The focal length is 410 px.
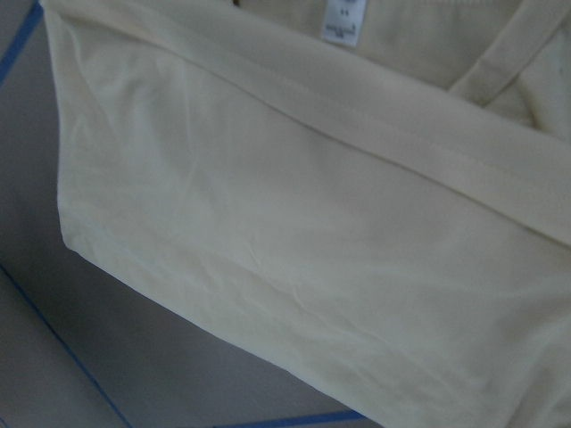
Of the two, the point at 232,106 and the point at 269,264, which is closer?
the point at 232,106

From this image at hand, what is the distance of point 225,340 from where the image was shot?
1.202ft

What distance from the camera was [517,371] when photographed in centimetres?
25.5

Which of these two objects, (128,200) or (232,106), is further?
(128,200)

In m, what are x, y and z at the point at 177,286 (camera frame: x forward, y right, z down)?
(0.360, -0.096, 0.065)

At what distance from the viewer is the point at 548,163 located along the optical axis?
0.21 metres

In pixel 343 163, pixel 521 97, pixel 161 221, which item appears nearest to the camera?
pixel 521 97

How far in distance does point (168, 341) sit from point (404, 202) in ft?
0.94

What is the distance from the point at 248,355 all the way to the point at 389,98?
255 millimetres

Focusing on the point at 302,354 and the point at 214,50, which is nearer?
the point at 214,50

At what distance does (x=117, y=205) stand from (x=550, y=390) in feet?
1.09

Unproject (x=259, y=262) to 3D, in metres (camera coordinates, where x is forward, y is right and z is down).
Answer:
(0.313, -0.021, 0.038)

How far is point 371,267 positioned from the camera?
26.8 centimetres

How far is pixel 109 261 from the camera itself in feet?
1.23

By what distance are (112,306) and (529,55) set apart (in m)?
0.41

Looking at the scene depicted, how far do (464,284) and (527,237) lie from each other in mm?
46

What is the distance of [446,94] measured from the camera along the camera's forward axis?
0.21 m

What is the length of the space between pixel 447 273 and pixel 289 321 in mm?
128

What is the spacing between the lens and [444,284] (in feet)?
0.83

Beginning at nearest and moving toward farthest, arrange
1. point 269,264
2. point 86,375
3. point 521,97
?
point 521,97 < point 269,264 < point 86,375

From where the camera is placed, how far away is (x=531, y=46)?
18.8cm

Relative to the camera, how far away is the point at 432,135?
219 millimetres

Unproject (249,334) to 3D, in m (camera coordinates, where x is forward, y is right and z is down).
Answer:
(0.347, -0.031, 0.103)
